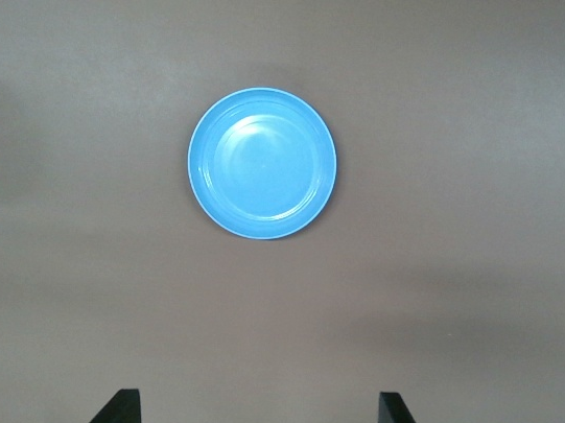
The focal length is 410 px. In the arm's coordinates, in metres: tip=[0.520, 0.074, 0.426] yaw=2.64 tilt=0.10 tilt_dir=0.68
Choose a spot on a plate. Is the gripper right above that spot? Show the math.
Plate: at (262, 151)
Where the gripper would land: (289, 235)
Gap right in the picture: about -0.035 m
Gap up in the picture: about 0.112 m
Picture right, in the arm's axes = (cos(yaw), sin(yaw)) = (cos(2.64), sin(2.64)) = (-0.877, 0.481)
Picture up, in the arm's axes = (-sin(yaw), cos(yaw)) = (-0.481, -0.877)
Move = gap right * picture right + gap up * picture up = -0.035 * (-0.877, 0.481) + 0.112 * (-0.481, -0.877) = (-0.023, -0.115) m
Target = tip + move = (0.520, 0.074) + (-0.023, -0.115) = (0.497, -0.041) m
Distance to move = sqrt((-0.023)^2 + (-0.115)^2) = 0.117 m
Lined up (within 0.02 m)? 0.117 >= 0.02, so no
